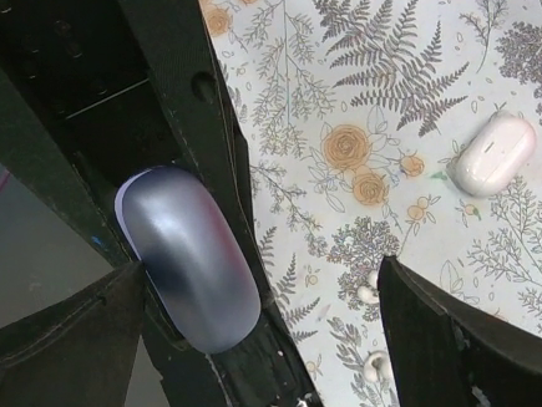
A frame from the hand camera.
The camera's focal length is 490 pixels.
camera to the spot at (x=406, y=173) longer than camera to the spot at (x=74, y=319)? Return a boolean. true
